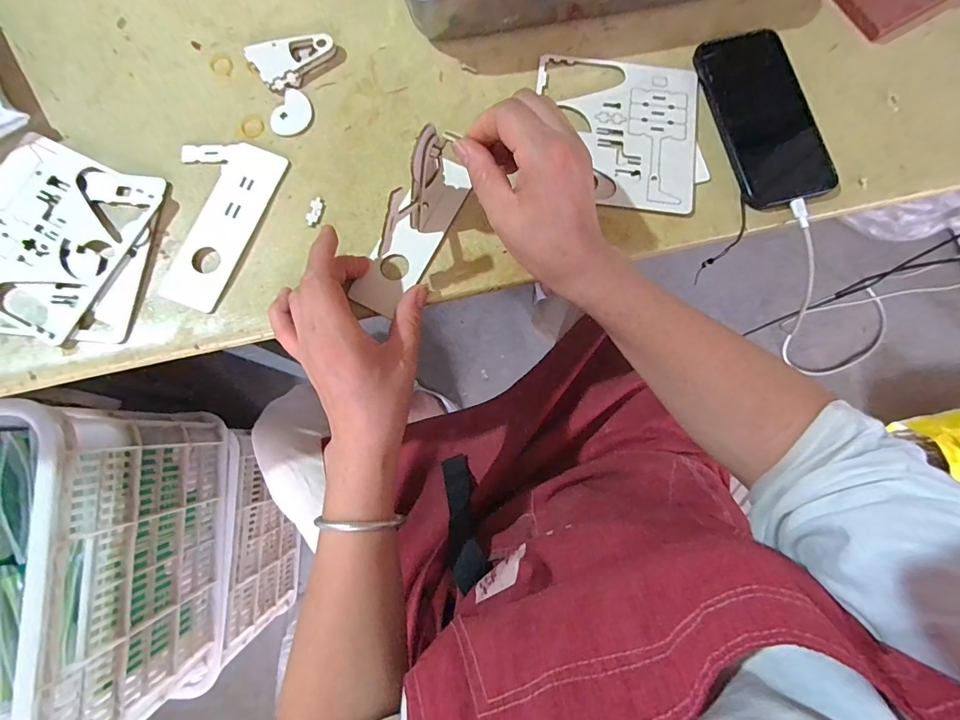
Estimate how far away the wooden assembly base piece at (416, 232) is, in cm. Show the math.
Edge pixels: (455, 137), (372, 311)
Physical size ≈ 14.5 cm
Size in the image = sqrt((455 - 372)^2 + (311 - 137)^2) = 193 px
Focal length ≈ 440 px
Depth = focal length * physical size / size in the image = 440 * 14.5 / 193 = 33.1 cm
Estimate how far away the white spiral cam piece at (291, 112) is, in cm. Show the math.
Edge pixels: (290, 87), (290, 137)
Physical size ≈ 4.3 cm
Size in the image = 137 - 87 = 50 px
Depth = focal length * physical size / size in the image = 440 * 4.3 / 50 = 37.8 cm
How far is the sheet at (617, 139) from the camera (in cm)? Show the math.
Edge pixels: (535, 91), (698, 91)
Physical size ≈ 14.2 cm
Size in the image = 698 - 535 = 163 px
Depth = focal length * physical size / size in the image = 440 * 14.2 / 163 = 38.3 cm
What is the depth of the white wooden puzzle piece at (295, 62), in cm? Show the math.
Edge pixels: (251, 66), (337, 47)
Physical size ≈ 7.8 cm
Size in the image = sqrt((337 - 251)^2 + (66 - 47)^2) = 88 px
Depth = focal length * physical size / size in the image = 440 * 7.8 / 88 = 39.0 cm
